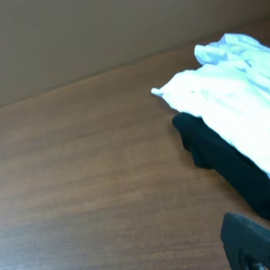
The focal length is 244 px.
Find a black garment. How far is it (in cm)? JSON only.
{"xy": [241, 172], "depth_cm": 27.0}
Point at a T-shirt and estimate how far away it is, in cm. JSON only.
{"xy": [262, 97], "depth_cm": 34.0}
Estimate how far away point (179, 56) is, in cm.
53.6
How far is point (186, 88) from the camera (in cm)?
41.1
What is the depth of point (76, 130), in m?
0.462
